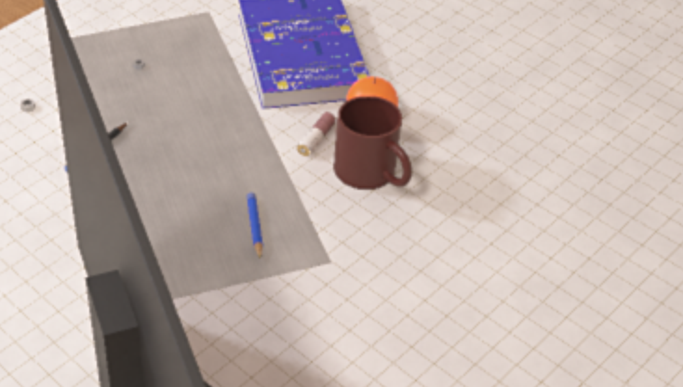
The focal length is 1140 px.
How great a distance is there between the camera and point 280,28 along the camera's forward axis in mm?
1448

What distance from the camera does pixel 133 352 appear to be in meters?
0.800

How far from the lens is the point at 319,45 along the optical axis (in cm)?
142.8

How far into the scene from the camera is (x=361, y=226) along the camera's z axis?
125.0 cm

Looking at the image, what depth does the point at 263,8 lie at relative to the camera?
4.845 ft

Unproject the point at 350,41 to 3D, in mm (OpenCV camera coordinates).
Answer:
(11, -190, 1437)

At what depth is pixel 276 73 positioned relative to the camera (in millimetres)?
1385

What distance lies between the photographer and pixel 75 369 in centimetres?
108.8

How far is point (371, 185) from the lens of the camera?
1.284m

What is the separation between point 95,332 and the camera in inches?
32.46
